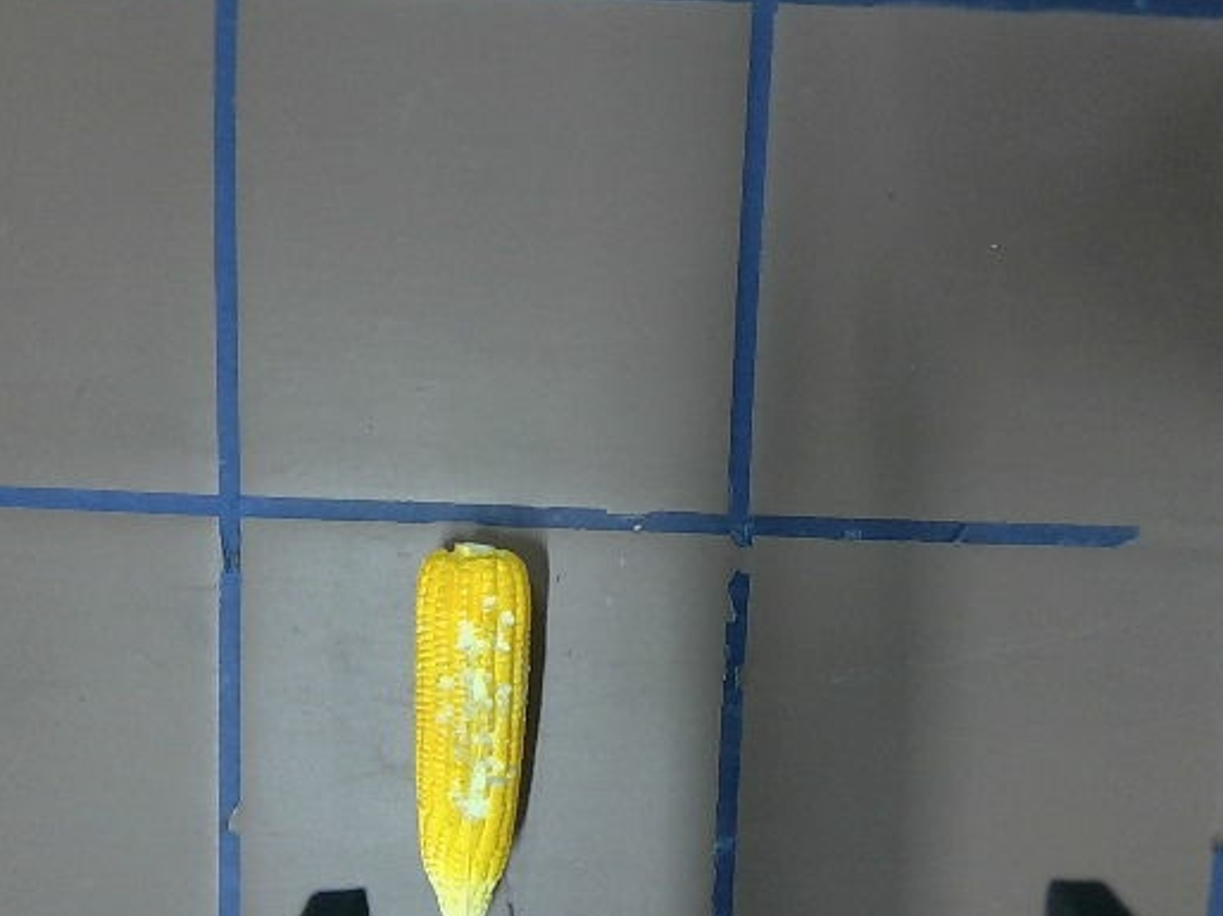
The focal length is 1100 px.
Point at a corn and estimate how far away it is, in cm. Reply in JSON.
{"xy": [472, 588], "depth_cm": 47.6}
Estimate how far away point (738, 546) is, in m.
0.52
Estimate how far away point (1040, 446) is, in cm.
50.8
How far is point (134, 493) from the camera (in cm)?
51.7
